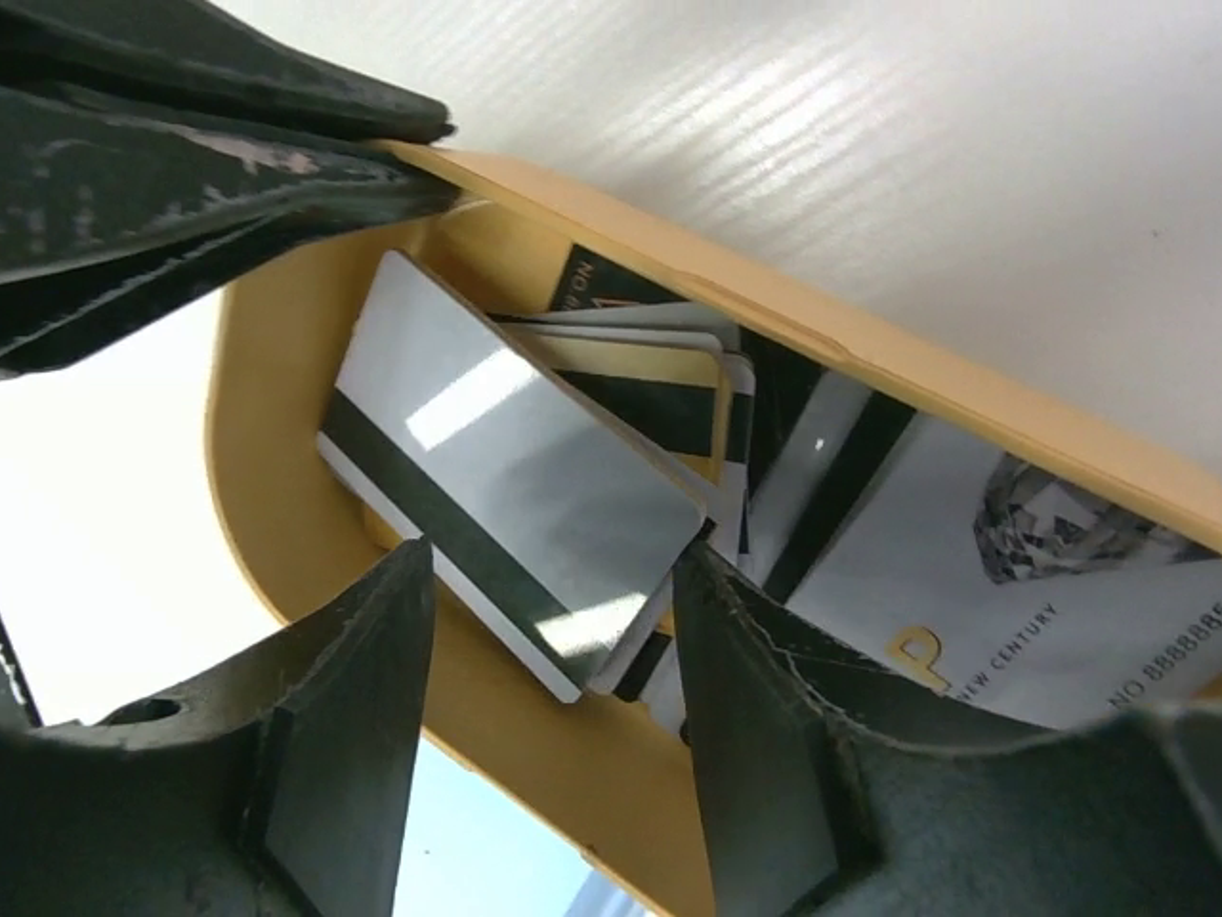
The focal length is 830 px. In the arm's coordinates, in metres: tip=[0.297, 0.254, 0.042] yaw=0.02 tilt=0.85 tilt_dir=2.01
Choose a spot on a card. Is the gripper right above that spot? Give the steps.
Card: pixel (464, 444)
Going straight down, the gripper lands at: (556, 551)
Offset right in the image ≈ -0.020 m
Offset up in the image ≈ 0.018 m
Image right, in the arm's axes = (cos(yaw), sin(yaw)) = (cos(0.02), sin(0.02)) = (1.000, 0.020)
Image up, in the arm's axes = (-sin(yaw), cos(yaw)) = (-0.020, 1.000)
Move = offset right × image right + offset up × image up = -0.020 × (1.000, 0.020) + 0.018 × (-0.020, 1.000) = (-0.020, 0.018) m
Target = tip + move = (0.297, 0.254) + (-0.020, 0.018) = (0.277, 0.272) m
Length of the move = √((-0.020)² + 0.018²) = 0.027 m
Lined up (within 0.02 m)? 0.027 ≥ 0.02, so no
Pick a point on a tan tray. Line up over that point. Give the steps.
Tan tray: pixel (583, 759)
Going straight down, the gripper lands at: (556, 551)
Offset right in the image ≈ 0.005 m
Offset up in the image ≈ -0.040 m
Image right, in the arm's axes = (cos(yaw), sin(yaw)) = (cos(0.02), sin(0.02)) = (1.000, 0.020)
Image up, in the arm's axes = (-sin(yaw), cos(yaw)) = (-0.020, 1.000)
Move = offset right × image right + offset up × image up = 0.005 × (1.000, 0.020) + (-0.040) × (-0.020, 1.000) = (0.006, -0.040) m
Target = tip + move = (0.297, 0.254) + (0.006, -0.040) = (0.303, 0.214) m
Length of the move = √(0.006² + (-0.040)²) = 0.040 m
Already lined up (within 0.02 m)? 0.040 ≥ 0.02, so no
